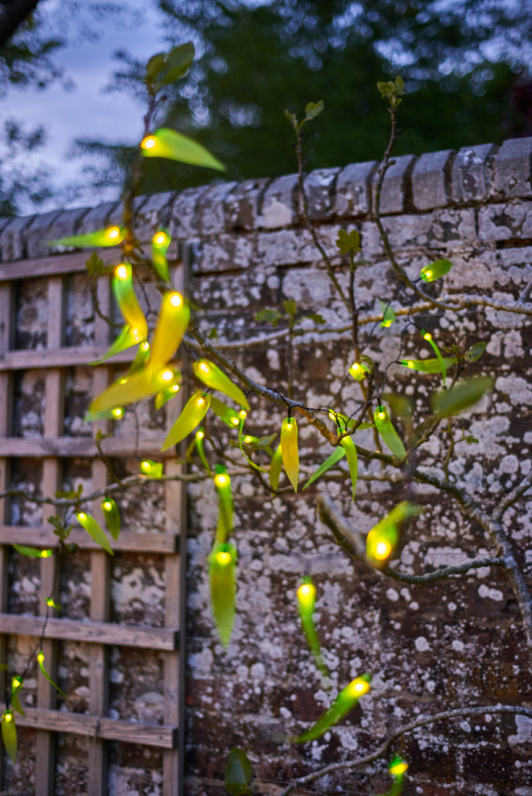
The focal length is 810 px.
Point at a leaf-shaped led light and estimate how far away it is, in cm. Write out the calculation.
Position in the image: (223, 588)
Edges: (222, 542), (224, 646)
Size in the image = sqrt((224 - 222)^2 + (646 - 542)^2) = 104 px
Actual size ≈ 10.0 cm
Depth = focal length * actual size / size in the image = 810 * 10.0 / 104 = 77.9 cm
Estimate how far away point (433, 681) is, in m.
1.10
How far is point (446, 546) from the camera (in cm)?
111.2
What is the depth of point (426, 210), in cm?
114.7
